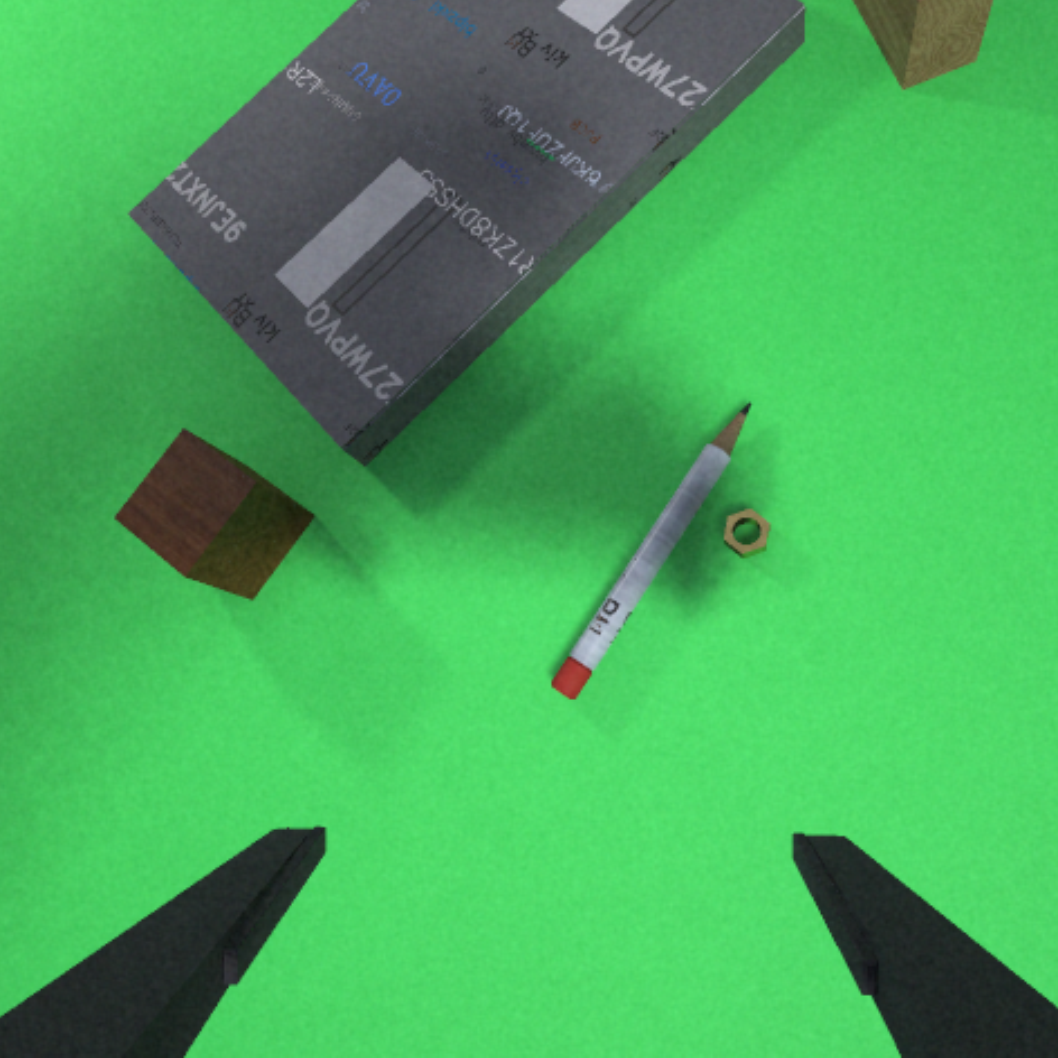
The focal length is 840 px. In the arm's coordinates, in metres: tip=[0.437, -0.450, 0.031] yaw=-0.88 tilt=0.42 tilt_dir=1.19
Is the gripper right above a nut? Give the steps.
Nut: pixel (736, 523)
Spot straight below the gripper: (645, 816)
Error right in the image: about 0.030 m
Error up in the image: about 0.088 m
Image right, in the arm's axes = (cos(yaw), sin(yaw)) = (cos(-0.88), sin(-0.88)) = (0.637, -0.771)
Image up, in the arm's axes = (-sin(yaw), cos(yaw)) = (0.771, 0.637)
Move = error right * image right + error up * image up = 0.030 * (0.637, -0.771) + 0.088 * (0.771, 0.637) = (0.087, 0.033) m
Goal = tip + move = (0.437, -0.450) + (0.087, 0.033) = (0.524, -0.417) m
Distance to move = sqrt(0.087^2 + 0.033^2) = 0.093 m
Lined up (within 0.02 m)? 0.093 >= 0.02, so no
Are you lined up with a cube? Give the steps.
Cube: pixel (214, 516)
Spot straight below the gripper: (645, 816)
Error right in the image: about -0.133 m
Error up in the image: about 0.089 m
Image right, in the arm's axes = (cos(yaw), sin(yaw)) = (cos(-0.88), sin(-0.88)) = (0.637, -0.771)
Image up, in the arm's axes = (-sin(yaw), cos(yaw)) = (0.771, 0.637)
Move = error right * image right + error up * image up = -0.133 * (0.637, -0.771) + 0.089 * (0.771, 0.637) = (-0.016, 0.159) m
Goal = tip + move = (0.437, -0.450) + (-0.016, 0.159) = (0.421, -0.291) m
Distance to move = sqrt((-0.016)^2 + 0.159^2) = 0.160 m
Lined up (within 0.02 m)? 0.160 >= 0.02, so no
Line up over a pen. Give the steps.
Pen: pixel (648, 561)
Spot straight below the gripper: (645, 816)
Error right in the image: about 0.003 m
Error up in the image: about 0.076 m
Image right, in the arm's axes = (cos(yaw), sin(yaw)) = (cos(-0.88), sin(-0.88)) = (0.637, -0.771)
Image up, in the arm's axes = (-sin(yaw), cos(yaw)) = (0.771, 0.637)
Move = error right * image right + error up * image up = 0.003 * (0.637, -0.771) + 0.076 * (0.771, 0.637) = (0.061, 0.046) m
Goal = tip + move = (0.437, -0.450) + (0.061, 0.046) = (0.498, -0.404) m
Distance to move = sqrt(0.061^2 + 0.046^2) = 0.076 m
Lined up before moving (within 0.02 m)? 0.076 >= 0.02, so no
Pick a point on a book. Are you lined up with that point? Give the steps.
Book: pixel (449, 171)
Spot straight below the gripper: (645, 816)
Error right in the image: about -0.068 m
Error up in the image: about 0.226 m
Image right, in the arm's axes = (cos(yaw), sin(yaw)) = (cos(-0.88), sin(-0.88)) = (0.637, -0.771)
Image up, in the arm's axes = (-sin(yaw), cos(yaw)) = (0.771, 0.637)
Move = error right * image right + error up * image up = -0.068 * (0.637, -0.771) + 0.226 * (0.771, 0.637) = (0.131, 0.196) m
Goal = tip + move = (0.437, -0.450) + (0.131, 0.196) = (0.568, -0.254) m
Distance to move = sqrt(0.131^2 + 0.196^2) = 0.236 m
Lined up (within 0.02 m)? 0.236 >= 0.02, so no
